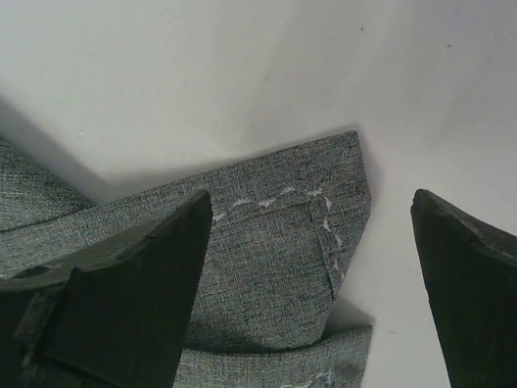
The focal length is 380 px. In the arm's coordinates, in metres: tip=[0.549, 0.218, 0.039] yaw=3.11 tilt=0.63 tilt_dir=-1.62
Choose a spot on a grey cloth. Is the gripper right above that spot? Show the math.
Grey cloth: pixel (291, 207)
Where the gripper would land: (309, 175)
Offset right in the image: about -0.009 m
Offset up in the image: about -0.015 m
Image right, in the arm's axes = (cos(yaw), sin(yaw)) = (cos(3.11), sin(3.11)) = (-1.000, 0.032)
Image up, in the arm's axes = (-sin(yaw), cos(yaw)) = (-0.032, -1.000)
Move = offset right * image right + offset up * image up = -0.009 * (-1.000, 0.032) + (-0.015) * (-0.032, -1.000) = (0.009, 0.015) m
Goal = tip + move = (0.549, 0.218) + (0.009, 0.015) = (0.558, 0.233) m
Length of the move = sqrt(0.009^2 + 0.015^2) = 0.017 m
Lined up (within 0.02 m)? 0.017 < 0.02, so yes
